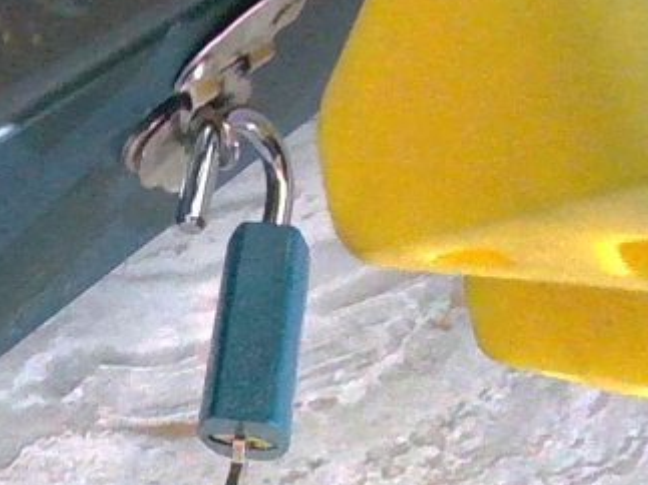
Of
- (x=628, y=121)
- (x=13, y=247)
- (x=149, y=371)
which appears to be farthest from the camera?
(x=149, y=371)

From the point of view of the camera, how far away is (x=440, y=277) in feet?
0.548

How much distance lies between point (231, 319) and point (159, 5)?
1.39 inches

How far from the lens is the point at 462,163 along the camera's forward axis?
50 mm

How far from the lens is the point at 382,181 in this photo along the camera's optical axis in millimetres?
59

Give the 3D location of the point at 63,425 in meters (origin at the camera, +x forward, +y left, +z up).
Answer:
(0.127, 0.044, -0.031)

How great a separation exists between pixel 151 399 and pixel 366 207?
86 millimetres

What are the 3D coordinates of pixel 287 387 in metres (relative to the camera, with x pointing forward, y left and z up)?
(0.089, 0.004, -0.016)

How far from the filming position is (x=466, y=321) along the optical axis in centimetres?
16.4

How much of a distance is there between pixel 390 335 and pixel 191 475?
0.158 ft

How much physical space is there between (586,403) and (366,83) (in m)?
0.124

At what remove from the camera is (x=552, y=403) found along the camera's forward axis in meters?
0.164

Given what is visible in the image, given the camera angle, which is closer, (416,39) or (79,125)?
(416,39)

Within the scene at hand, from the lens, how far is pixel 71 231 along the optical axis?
0.332 ft

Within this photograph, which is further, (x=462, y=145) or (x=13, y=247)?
(x=13, y=247)

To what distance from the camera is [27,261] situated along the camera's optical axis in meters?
0.097

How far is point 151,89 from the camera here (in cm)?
8.5

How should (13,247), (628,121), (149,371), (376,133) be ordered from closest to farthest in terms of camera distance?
(628,121)
(376,133)
(13,247)
(149,371)

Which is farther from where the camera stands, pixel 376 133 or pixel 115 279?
pixel 115 279

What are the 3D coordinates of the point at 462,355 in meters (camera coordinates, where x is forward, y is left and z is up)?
(0.161, -0.027, -0.022)

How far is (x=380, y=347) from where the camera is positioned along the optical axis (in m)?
0.155
